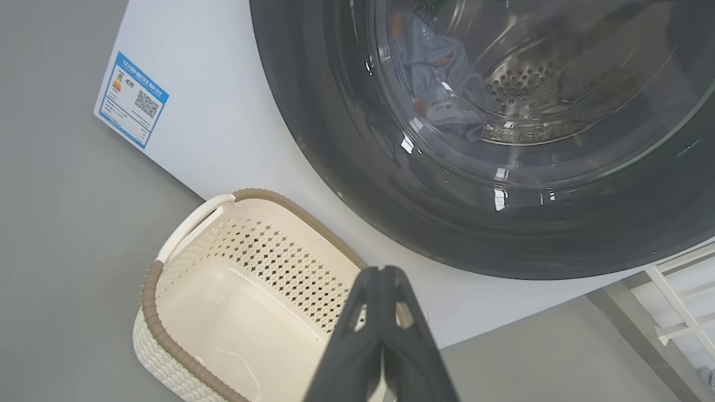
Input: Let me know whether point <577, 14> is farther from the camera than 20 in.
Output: no
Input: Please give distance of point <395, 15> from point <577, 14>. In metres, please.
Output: Estimated: 0.16 m.
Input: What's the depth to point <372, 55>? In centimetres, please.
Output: 36 cm, roughly.
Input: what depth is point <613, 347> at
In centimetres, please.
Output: Maybe 119 cm.
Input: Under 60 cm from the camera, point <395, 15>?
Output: yes
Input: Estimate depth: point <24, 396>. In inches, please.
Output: Somewhere near 14 in.
